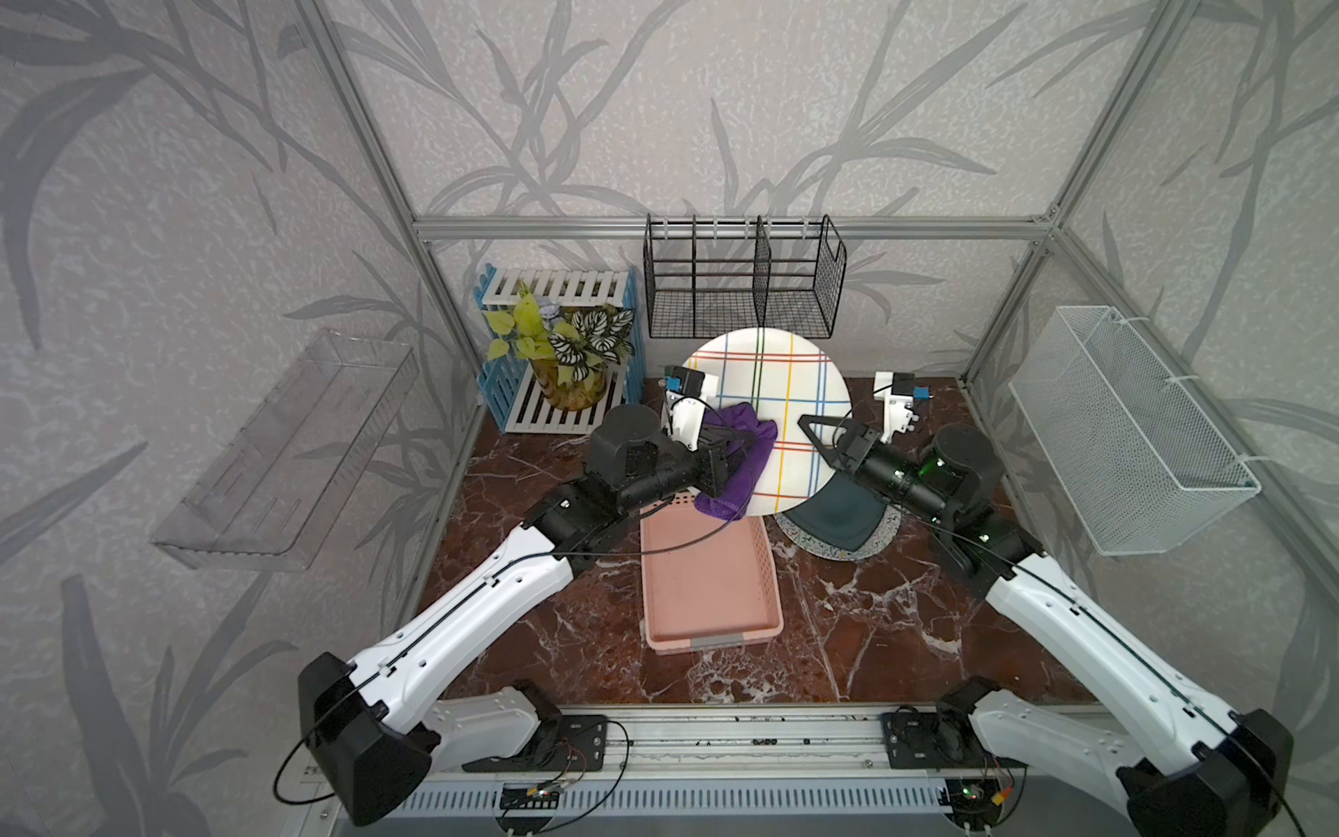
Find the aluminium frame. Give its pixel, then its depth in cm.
(739, 226), 93.8 cm
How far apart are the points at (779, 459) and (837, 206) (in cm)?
55.8
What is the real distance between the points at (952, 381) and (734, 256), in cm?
62.0
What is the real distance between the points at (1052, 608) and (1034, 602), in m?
0.015
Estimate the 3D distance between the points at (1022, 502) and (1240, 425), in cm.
44.6
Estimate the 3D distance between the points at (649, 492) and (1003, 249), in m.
0.900
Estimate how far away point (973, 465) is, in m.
0.503
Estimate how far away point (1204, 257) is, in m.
0.701
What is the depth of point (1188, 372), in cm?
71.1
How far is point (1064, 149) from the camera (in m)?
0.876
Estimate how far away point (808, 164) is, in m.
0.900
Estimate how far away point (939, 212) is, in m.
0.966
